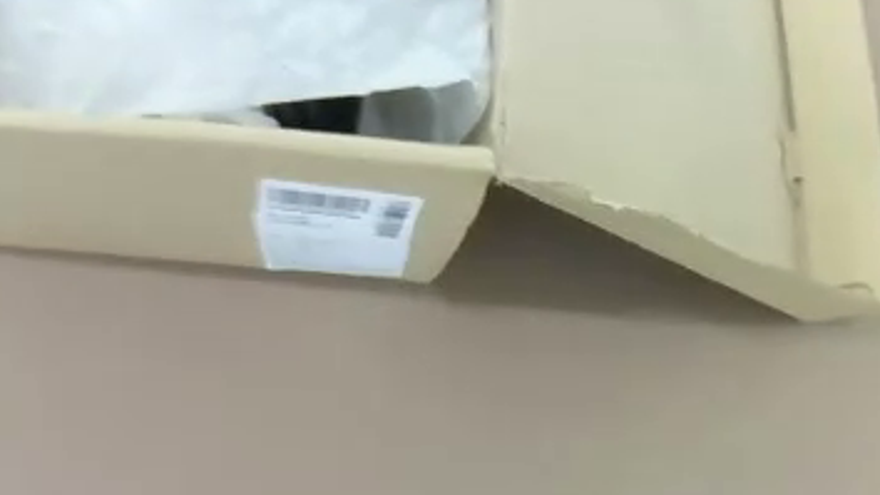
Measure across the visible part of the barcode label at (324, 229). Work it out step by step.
Real span ≈ 5.2 cm
Endpoints: (255, 221), (411, 240)
Apparent span = √((411 − 255)² + (240 − 221)²) = 157 px
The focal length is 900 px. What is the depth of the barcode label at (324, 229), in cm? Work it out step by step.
Depth = focal length × real span ÷ apparent span = 900 × 5.2 ÷ 157 = 29.8 cm
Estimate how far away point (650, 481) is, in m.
0.37
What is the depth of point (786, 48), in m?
0.45
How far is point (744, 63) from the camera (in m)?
0.40
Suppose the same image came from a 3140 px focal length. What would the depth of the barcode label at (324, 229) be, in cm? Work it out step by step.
Depth = focal length × real span ÷ apparent span = 3140 × 5.2 ÷ 157 = 104.0 cm
